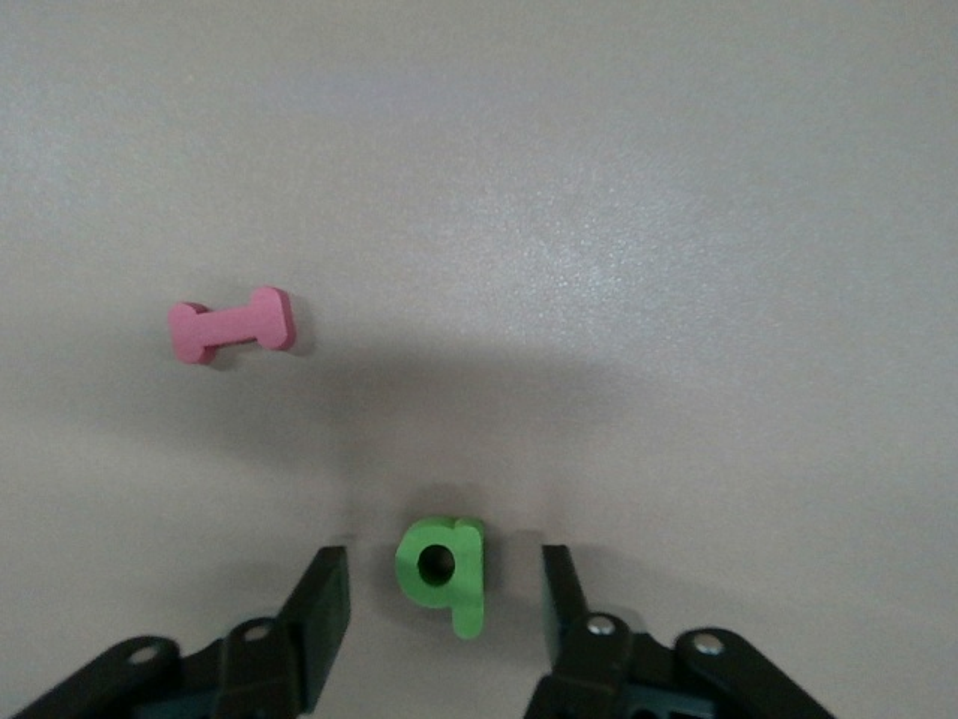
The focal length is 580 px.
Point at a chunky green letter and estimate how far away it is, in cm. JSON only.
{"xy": [440, 550], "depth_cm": 16.5}
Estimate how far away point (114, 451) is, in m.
0.162
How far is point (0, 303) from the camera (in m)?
0.160
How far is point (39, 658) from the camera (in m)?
0.166
